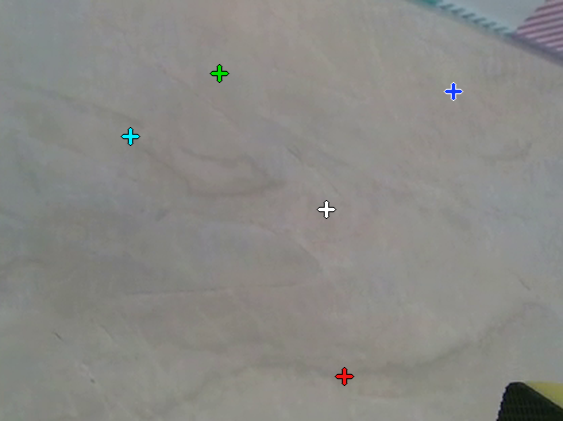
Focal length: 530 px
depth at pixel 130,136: 12.5 in
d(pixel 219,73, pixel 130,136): 3.4 in
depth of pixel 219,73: 14.5 in
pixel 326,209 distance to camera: 13.8 in
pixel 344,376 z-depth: 11.9 in
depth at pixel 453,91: 18.0 in
